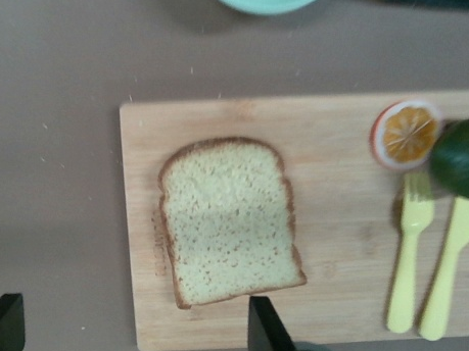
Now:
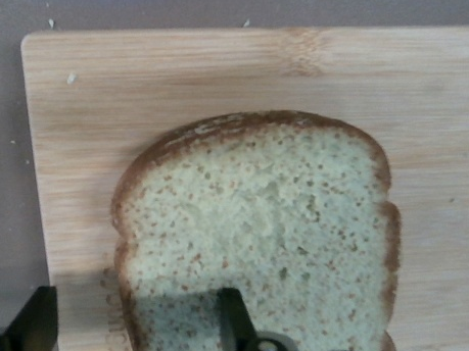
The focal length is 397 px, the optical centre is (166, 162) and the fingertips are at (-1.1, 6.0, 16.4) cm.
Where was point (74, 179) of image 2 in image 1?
[140, 168]
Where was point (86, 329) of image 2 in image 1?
[143, 243]
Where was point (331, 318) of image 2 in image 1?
[263, 236]
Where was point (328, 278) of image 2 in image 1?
[259, 214]
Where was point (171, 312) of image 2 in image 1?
[185, 229]
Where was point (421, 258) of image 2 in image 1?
[315, 210]
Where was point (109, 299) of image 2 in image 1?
[155, 228]
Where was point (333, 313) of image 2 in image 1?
[264, 233]
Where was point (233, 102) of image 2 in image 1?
[212, 133]
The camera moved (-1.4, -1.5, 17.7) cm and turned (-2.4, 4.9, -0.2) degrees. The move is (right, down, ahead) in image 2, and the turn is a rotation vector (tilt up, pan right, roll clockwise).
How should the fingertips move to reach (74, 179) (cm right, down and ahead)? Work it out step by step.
Same point in image 1: (140, 168)
Lens distortion: small
Corrected for the turn = (140, 168) rotated by (2.4, -4.9, 0.2) degrees = (106, 151)
Parallax in x = 106 − 74 = 32 px
Pixels from centre = 106 − 166 = -60 px
Depth = (focal length × move right − pixels from centre × move ahead) / parallax = (397 × (-1.4) − (-60) × 17.7) / 32 = (-555.8 − (-1062)) / 32 = 506.2 / 32 = 15.8 cm
Right of the camera = (x − centre x) × depth / focal length = (74 − 166) × 15.8 / 397 = -3.7 cm
Down from the camera = (y − centre y) × depth / focal length = (179 − 162) × 15.8 / 397 = 0.7 cm
Offset = (right, down, depth) − fingertips = (-3.7, 0.7, 15.8) − (-1.1, 6.0, 16.4) = (-2.6, -5.3, -0.6) cm
Between the fingers? no
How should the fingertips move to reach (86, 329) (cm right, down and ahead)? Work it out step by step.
Same point in image 1: (143, 243)
Lens distortion: small
Corrected for the turn = (143, 243) rotated by (2.4, -4.9, 0.2) degrees = (109, 226)
Parallax in y = 226 − 329 = -103 px
Pixels from centre = 226 − 162 = 64 px
Depth = (focal length × move down − pixels from centre × move ahead) / parallax = (397 × (-1.5) − 64 × 17.7) / (-103) = (-595.5 − 1132.8) / (-103) = -1728.3 / (-103) = 16.8 cm
Right of the camera = (x − centre x) × depth / focal length = (86 − 166) × 16.8 / 397 = -3.4 cm
Down from the camera = (y − centre y) × depth / focal length = (329 − 162) × 16.8 / 397 = 7.1 cm
Offset = (right, down, depth) − fingertips = (-3.4, 7.1, 16.8) − (-1.1, 6.0, 16.4) = (-2.3, 1.1, 0.4) cm
Between the fingers? maybe
